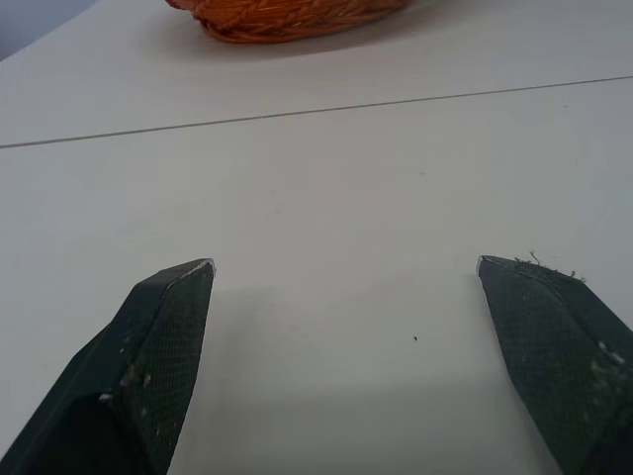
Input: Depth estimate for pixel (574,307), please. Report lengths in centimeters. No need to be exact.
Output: Around 7 cm.
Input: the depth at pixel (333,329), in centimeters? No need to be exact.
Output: Around 10 cm.
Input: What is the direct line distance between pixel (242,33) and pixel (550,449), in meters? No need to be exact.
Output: Around 0.29 m.
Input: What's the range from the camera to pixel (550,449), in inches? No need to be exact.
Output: Around 3 in.
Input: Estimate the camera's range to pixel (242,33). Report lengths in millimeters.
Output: Around 277 mm.
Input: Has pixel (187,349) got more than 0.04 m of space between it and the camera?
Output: Yes.
